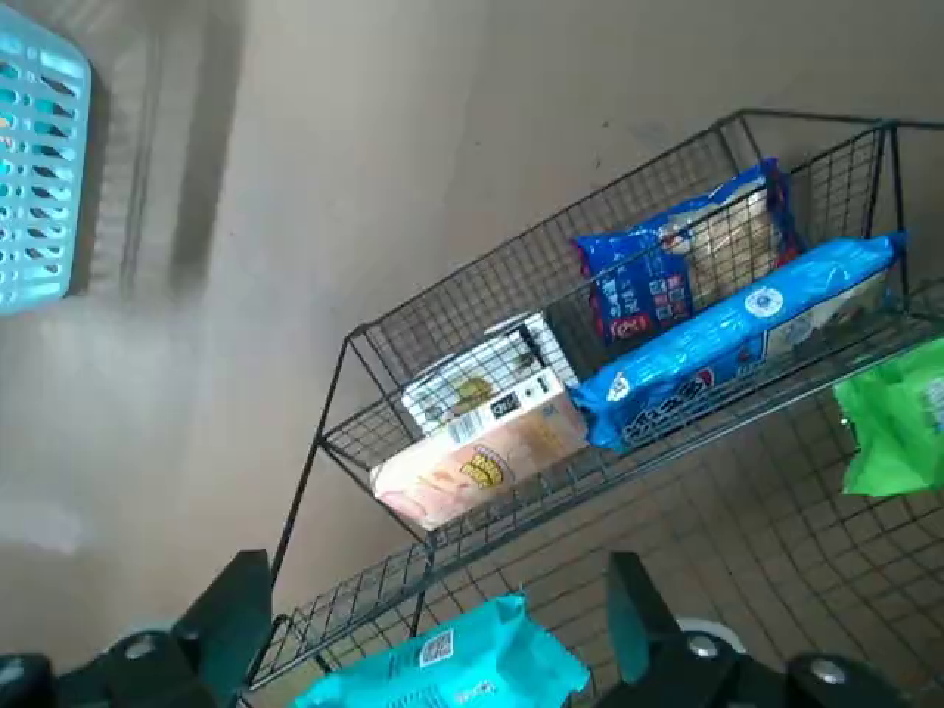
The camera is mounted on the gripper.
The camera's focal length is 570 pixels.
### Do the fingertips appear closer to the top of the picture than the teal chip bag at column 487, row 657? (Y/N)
Y.

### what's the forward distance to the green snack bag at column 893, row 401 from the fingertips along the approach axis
I'd say 42 millimetres.

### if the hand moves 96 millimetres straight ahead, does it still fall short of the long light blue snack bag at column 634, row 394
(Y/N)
Y

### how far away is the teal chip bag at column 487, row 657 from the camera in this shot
I'd say 229 millimetres.

